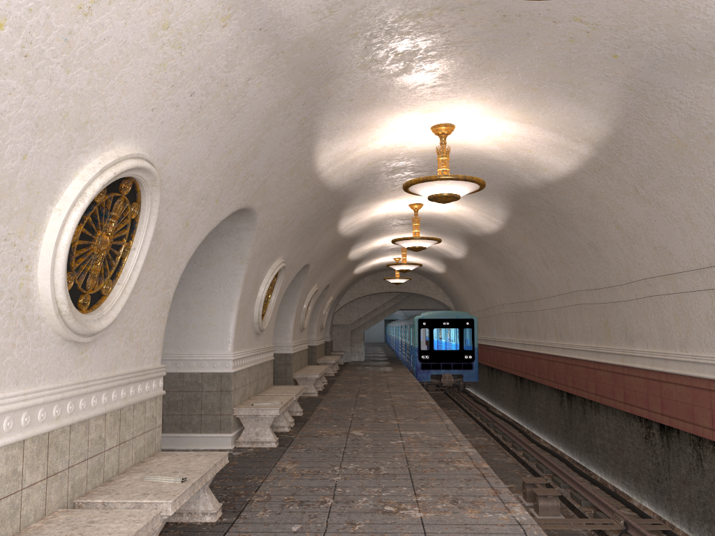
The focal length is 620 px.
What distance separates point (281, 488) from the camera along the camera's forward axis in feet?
19.6

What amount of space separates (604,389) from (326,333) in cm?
1685

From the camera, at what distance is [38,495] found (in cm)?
339

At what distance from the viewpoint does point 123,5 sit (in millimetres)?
2891

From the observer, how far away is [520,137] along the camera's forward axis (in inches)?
299

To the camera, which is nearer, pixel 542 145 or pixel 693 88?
pixel 693 88

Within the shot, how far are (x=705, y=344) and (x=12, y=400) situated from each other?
269 inches

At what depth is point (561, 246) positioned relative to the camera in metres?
10.4

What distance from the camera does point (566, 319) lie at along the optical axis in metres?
11.8

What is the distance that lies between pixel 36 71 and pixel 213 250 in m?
5.13

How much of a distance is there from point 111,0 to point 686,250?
20.8 ft

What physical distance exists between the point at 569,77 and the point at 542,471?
24.8 ft

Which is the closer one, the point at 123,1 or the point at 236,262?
the point at 123,1

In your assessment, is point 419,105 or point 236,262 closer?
point 419,105

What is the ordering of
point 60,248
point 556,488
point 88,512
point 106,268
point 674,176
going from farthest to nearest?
1. point 556,488
2. point 674,176
3. point 106,268
4. point 88,512
5. point 60,248

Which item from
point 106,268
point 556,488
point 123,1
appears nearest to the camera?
point 123,1

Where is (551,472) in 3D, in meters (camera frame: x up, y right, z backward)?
(-3.60, 3.41, -10.89)

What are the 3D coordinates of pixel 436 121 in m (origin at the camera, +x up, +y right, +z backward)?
(1.75, 0.94, -7.39)

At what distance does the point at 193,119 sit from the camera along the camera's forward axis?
4.24 m

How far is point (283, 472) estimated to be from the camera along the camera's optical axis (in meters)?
6.68

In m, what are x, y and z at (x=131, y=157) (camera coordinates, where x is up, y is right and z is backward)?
(0.65, -1.33, -3.65)

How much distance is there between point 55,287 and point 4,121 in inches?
40.4

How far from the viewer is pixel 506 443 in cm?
1377
